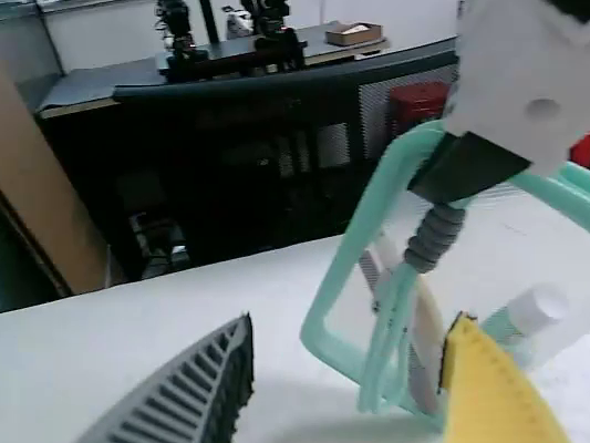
Operator: Could you estimate how much farther the point at (446, 28) is from the camera than the point at (113, 19)?
A. 223 mm
B. 319 mm
C. 156 mm
Robot: B
Operator: Tell me how far into the scene the point at (28, 32) sits, measured from the camera.
A. 1586 mm
B. 804 mm
Robot: A
Operator: Please report the distance between the lens and the point at (455, 428).
A. 93 mm
B. 63 mm
Robot: A
Operator: Does the point at (31, 344) fall at a range of less than 300 mm from the camera?
A. No
B. Yes
Robot: A
Operator: What's the camera depth reading for the point at (17, 202)?
A. 2203 mm
B. 4645 mm
C. 9793 mm
D. 1045 mm
Robot: D
